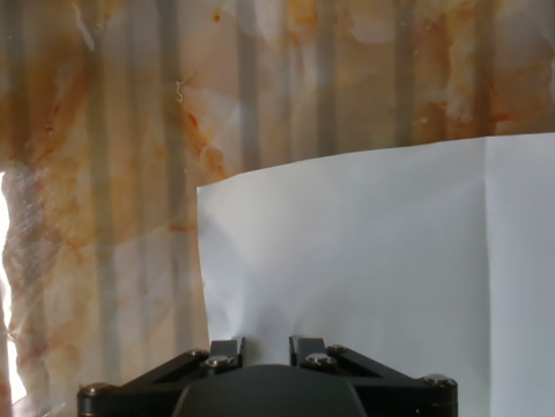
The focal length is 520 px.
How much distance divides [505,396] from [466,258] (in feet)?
0.256

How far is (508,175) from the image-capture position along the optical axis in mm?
267

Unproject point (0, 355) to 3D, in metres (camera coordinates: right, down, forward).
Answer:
(-0.150, 0.079, 0.285)

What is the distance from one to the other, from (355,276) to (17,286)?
0.590 feet

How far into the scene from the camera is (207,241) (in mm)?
261

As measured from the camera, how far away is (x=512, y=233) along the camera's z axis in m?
0.270

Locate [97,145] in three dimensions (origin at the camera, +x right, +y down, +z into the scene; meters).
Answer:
(-0.093, -0.033, 0.272)

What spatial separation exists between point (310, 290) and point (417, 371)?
7.3cm

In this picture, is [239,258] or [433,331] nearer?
[239,258]

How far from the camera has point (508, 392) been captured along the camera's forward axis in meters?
0.280

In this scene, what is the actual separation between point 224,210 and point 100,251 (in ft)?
0.248

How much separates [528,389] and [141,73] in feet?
0.860

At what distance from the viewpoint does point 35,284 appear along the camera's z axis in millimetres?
281

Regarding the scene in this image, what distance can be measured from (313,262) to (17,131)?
0.167 m

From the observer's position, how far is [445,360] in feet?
0.915

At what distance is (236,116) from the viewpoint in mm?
269

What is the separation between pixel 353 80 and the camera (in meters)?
0.265

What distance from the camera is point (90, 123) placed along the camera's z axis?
271 mm

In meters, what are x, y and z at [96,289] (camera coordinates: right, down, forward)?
(-0.097, 0.043, 0.280)
